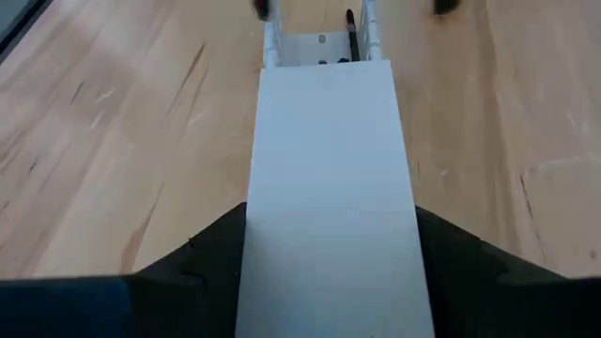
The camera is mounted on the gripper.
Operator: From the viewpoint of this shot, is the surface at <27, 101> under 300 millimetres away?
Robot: Yes.
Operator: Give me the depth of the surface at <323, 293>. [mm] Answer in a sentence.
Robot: Its depth is about 76 millimetres.
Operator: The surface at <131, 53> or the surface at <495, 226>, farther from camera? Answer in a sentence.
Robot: It would be the surface at <131, 53>.
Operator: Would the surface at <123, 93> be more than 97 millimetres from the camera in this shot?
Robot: Yes.
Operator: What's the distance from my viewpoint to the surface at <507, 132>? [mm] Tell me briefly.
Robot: Approximately 154 millimetres.
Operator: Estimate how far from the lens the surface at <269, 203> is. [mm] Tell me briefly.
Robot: Approximately 87 millimetres.
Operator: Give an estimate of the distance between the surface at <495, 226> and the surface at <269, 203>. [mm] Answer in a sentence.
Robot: I'd say 105 millimetres.
